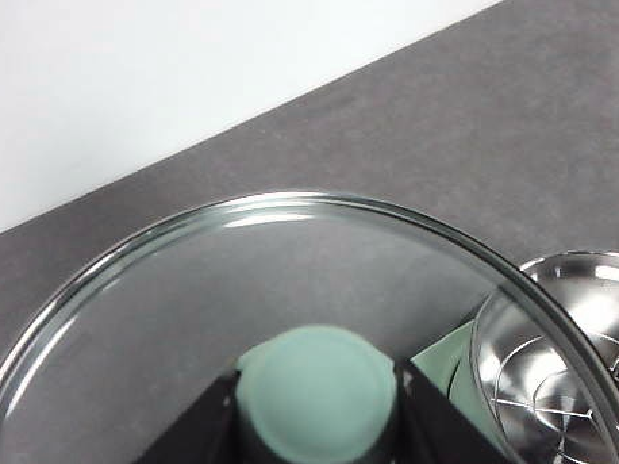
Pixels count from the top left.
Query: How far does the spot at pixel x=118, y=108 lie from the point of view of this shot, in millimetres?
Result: Approximately 534mm
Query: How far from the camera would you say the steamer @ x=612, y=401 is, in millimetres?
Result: Approximately 149mm
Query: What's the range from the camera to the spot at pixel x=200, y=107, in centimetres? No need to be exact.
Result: Approximately 59cm
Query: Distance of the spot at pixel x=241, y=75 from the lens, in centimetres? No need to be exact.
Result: Approximately 59cm
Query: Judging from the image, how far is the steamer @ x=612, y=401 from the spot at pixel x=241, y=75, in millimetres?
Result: Approximately 496mm
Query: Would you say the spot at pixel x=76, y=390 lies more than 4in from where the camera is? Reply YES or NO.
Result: YES
